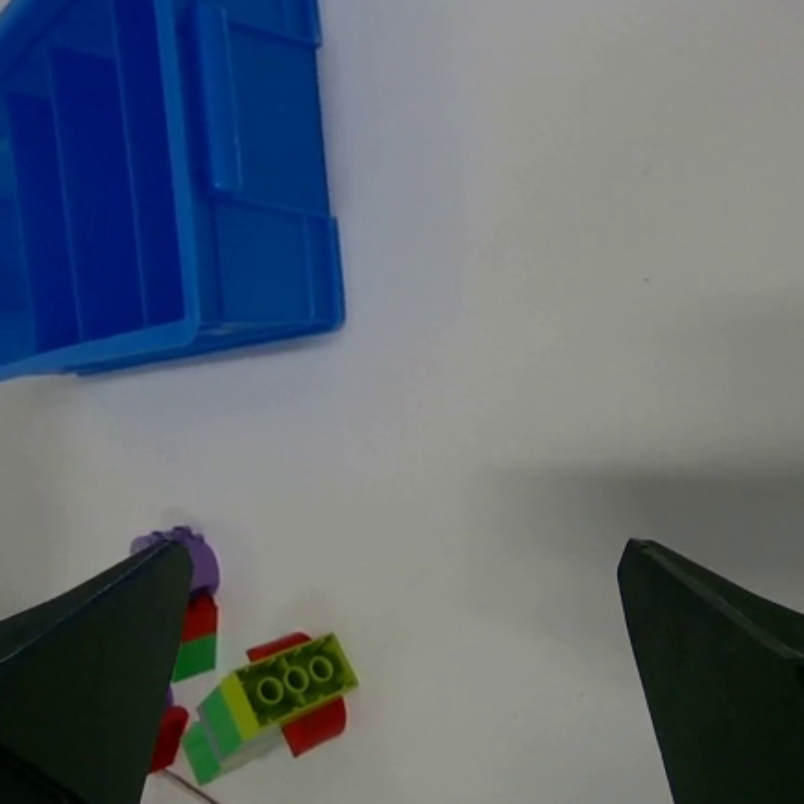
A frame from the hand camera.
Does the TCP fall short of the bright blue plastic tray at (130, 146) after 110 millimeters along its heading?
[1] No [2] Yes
[2] Yes
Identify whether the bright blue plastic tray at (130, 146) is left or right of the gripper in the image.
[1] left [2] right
[1] left
